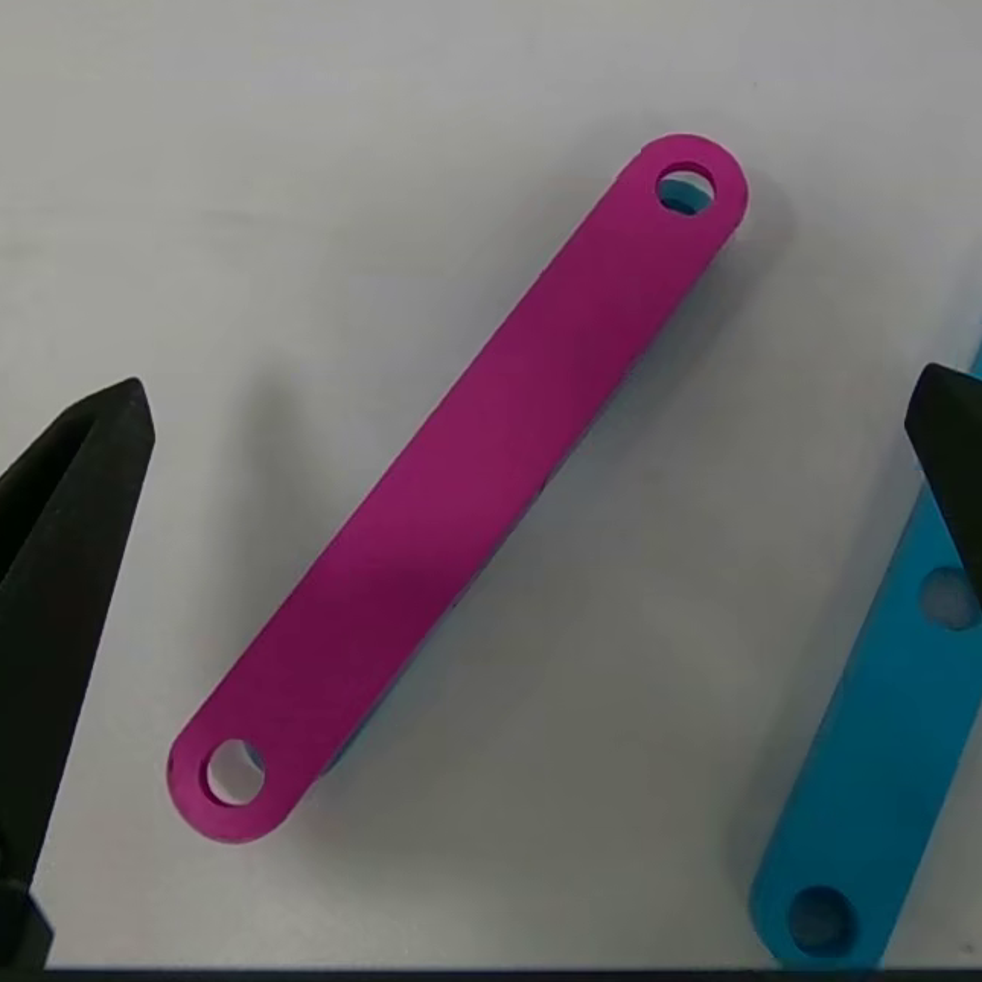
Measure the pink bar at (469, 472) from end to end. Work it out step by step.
Actual size ≈ 13.2 cm
Edge pixels: (194, 825), (723, 150)
Size in pixels = √((723 - 194)² + (825 - 150)²) = 858 px
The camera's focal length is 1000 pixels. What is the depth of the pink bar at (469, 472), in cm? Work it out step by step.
Distance = focal length · actual size / size in pixels = 1000 · 13.2 / 858 = 15.4 cm
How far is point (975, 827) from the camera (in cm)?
14.6
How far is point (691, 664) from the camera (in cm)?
15.4
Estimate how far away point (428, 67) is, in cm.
18.0
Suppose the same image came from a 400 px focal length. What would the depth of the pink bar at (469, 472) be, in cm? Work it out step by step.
Distance = focal length · actual size / size in pixels = 400 · 13.2 / 858 = 6.2 cm
